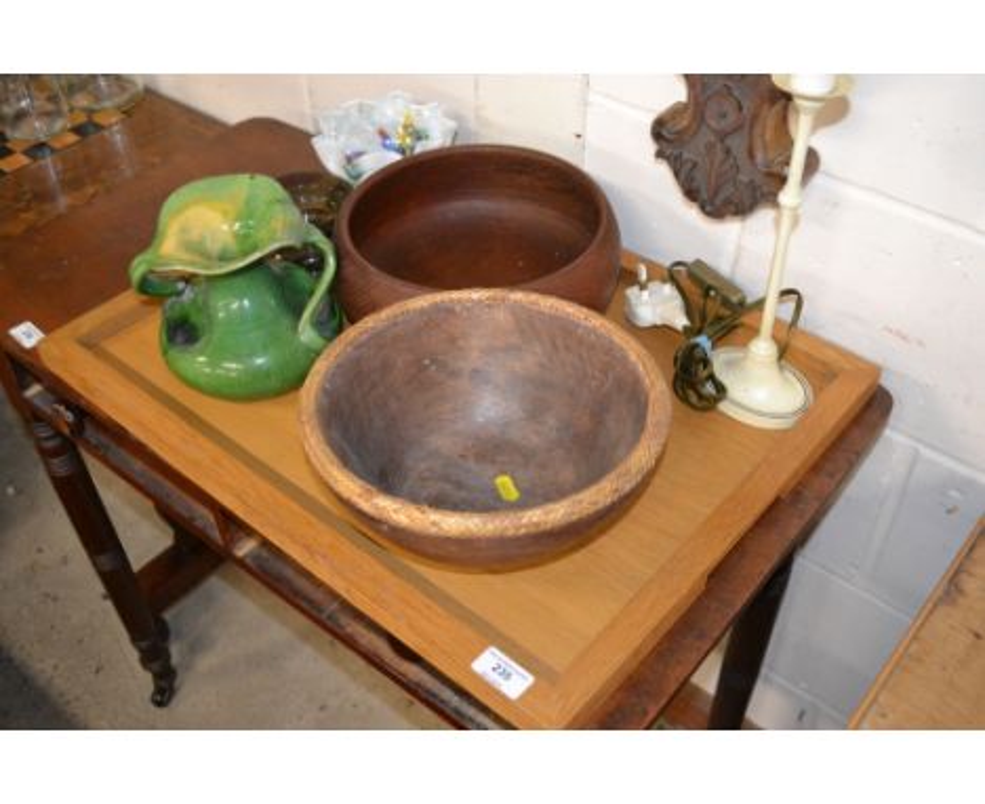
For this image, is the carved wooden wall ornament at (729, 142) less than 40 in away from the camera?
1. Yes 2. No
2.
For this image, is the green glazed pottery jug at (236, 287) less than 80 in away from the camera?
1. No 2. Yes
2.
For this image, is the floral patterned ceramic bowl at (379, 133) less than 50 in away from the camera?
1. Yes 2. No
2.
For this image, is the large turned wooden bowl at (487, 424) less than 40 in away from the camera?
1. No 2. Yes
1.
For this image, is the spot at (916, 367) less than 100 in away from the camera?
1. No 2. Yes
2.
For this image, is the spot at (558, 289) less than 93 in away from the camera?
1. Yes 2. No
1.
